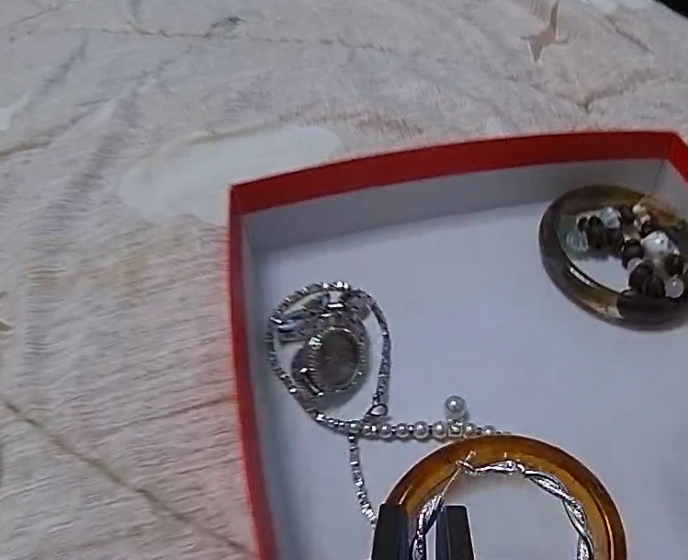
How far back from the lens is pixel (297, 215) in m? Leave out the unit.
0.236
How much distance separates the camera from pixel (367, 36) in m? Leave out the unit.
0.379
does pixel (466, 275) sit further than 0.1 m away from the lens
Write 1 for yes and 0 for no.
1
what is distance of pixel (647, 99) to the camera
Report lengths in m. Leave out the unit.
0.286
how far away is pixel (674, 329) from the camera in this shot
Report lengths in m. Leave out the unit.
0.202
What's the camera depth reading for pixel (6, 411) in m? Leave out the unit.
0.198
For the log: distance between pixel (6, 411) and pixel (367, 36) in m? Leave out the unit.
0.324
